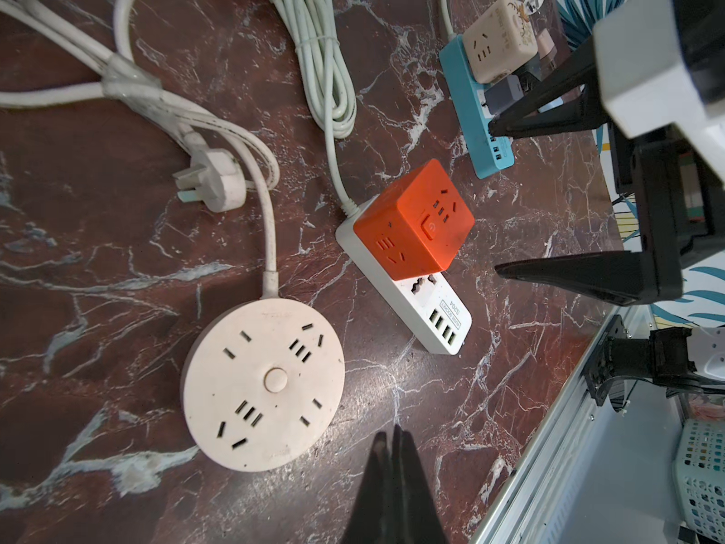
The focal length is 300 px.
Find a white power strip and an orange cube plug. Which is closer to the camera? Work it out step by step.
White power strip: at (424, 301), depth ≈ 28.2 cm
Orange cube plug: at (414, 225), depth ≈ 20.5 cm
Depths: 20.5 < 28.2
Closer: orange cube plug
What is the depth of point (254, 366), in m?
0.191
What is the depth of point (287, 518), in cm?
21.9
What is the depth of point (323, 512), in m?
0.235
